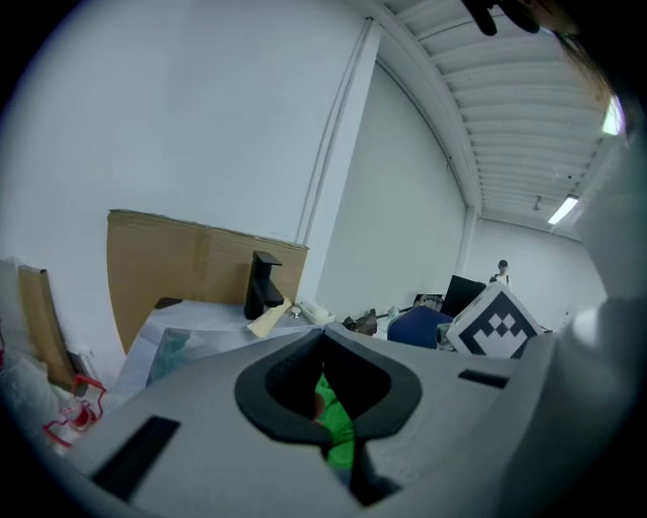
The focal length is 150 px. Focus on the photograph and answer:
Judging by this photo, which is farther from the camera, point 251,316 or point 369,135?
point 369,135

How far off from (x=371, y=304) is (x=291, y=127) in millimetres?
1210

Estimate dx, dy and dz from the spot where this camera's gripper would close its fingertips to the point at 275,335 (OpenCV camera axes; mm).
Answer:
(-127, 150, 239)

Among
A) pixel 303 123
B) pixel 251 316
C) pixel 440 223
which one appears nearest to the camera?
pixel 251 316

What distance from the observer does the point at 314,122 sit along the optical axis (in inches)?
17.61

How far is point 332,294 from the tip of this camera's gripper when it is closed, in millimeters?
808

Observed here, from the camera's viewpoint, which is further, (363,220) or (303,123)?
(363,220)

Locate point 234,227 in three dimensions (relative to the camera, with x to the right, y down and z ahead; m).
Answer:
(-0.256, -0.081, 0.399)

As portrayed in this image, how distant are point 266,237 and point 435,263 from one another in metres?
2.26

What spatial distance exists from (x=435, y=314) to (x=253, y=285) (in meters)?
0.98

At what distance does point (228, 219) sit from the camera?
1.271ft

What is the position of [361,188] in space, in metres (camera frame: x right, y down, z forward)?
(0.225, -0.389, 0.834)

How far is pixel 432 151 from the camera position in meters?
1.27

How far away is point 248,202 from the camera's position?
0.41 meters

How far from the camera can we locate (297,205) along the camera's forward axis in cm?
49.3

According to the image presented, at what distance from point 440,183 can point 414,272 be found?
3.807 ft

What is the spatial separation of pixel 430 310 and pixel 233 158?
3.865 ft

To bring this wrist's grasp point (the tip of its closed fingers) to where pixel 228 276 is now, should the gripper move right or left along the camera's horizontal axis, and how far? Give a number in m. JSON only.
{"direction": "left", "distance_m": 0.274}

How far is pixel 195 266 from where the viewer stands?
338 millimetres

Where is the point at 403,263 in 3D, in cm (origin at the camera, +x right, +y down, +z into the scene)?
(75.0, 7.9, 131.2)

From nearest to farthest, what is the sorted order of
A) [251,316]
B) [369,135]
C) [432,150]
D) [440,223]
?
[251,316]
[369,135]
[432,150]
[440,223]

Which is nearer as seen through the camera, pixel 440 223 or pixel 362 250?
pixel 362 250

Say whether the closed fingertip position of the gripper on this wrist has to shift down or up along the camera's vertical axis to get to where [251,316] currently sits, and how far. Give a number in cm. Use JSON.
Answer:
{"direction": "down", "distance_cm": 10.1}

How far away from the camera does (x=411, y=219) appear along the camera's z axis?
1230mm

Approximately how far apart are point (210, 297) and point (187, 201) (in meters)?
0.27

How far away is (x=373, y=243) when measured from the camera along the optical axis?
99.6 cm

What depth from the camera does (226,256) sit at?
1.244ft
